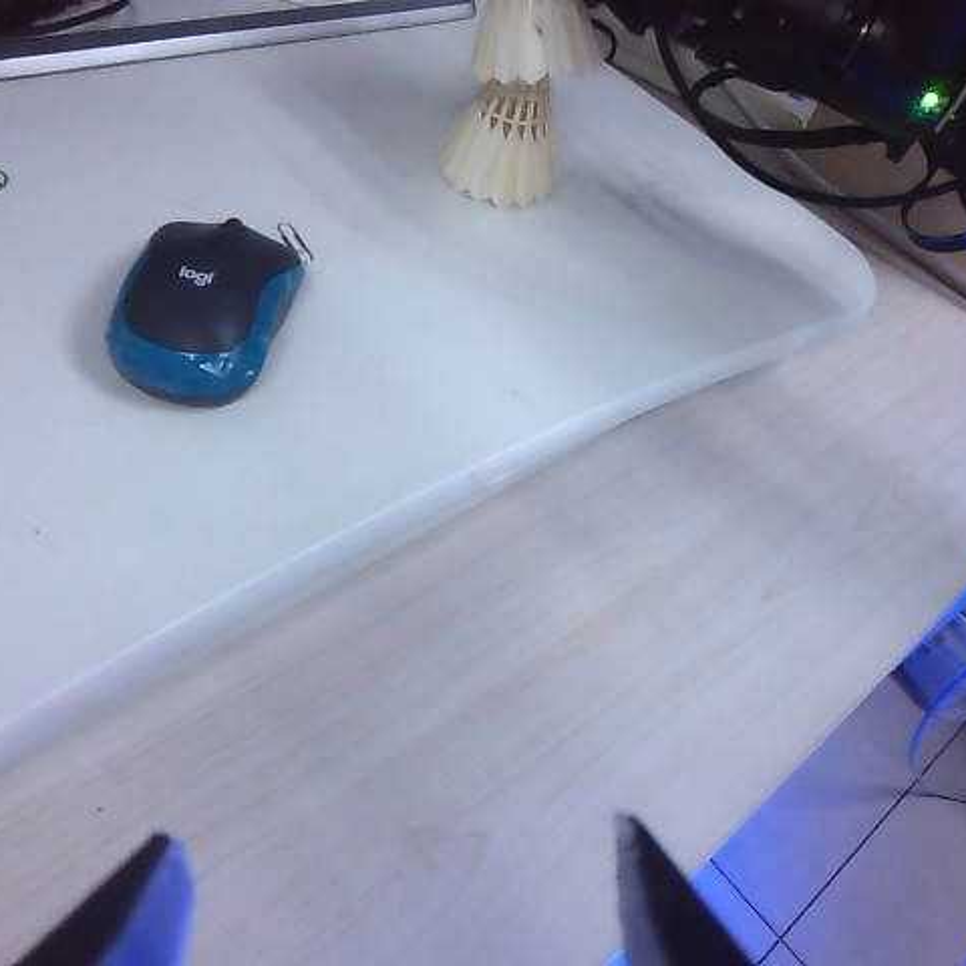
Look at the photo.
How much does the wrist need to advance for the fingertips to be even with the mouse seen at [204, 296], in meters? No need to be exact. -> 0.25 meters forward.
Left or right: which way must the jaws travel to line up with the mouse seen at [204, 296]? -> That's left.
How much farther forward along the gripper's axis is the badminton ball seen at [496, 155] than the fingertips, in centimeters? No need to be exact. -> About 40 centimeters, forward only.
